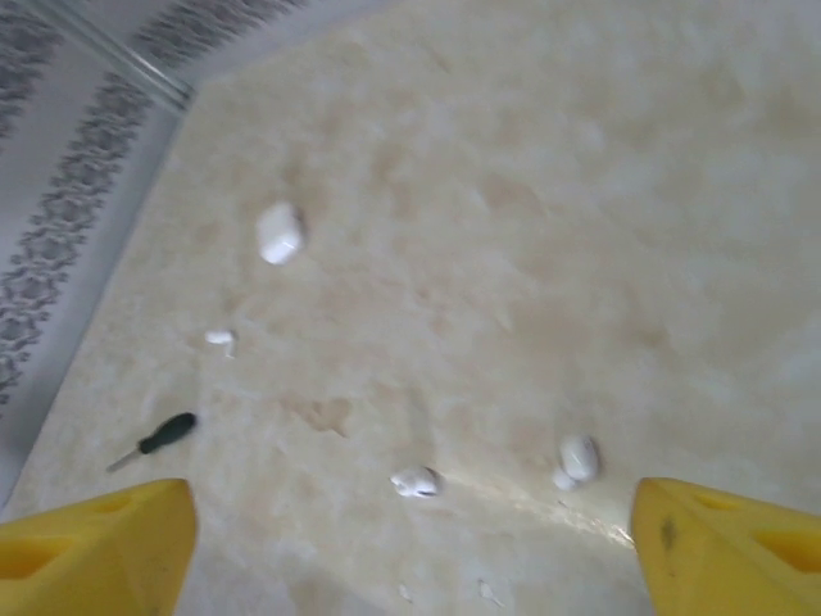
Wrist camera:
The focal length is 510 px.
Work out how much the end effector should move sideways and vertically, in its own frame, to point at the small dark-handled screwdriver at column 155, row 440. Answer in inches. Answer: Go 9.2 inches left and 9.3 inches down.
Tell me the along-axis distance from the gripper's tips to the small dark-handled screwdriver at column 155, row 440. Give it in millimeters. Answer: 298 millimeters or so.
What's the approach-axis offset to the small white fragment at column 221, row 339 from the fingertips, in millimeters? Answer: Around 339 millimeters to go.
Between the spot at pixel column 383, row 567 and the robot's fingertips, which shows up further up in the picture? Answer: The robot's fingertips are further up in the picture.
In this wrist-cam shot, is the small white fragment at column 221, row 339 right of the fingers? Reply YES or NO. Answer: NO.
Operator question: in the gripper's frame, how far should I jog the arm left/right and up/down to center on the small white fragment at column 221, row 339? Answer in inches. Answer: It's 6.8 inches left and 5.9 inches down.
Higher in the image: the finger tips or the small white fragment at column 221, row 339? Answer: In the image, the small white fragment at column 221, row 339 appears higher than the finger tips.
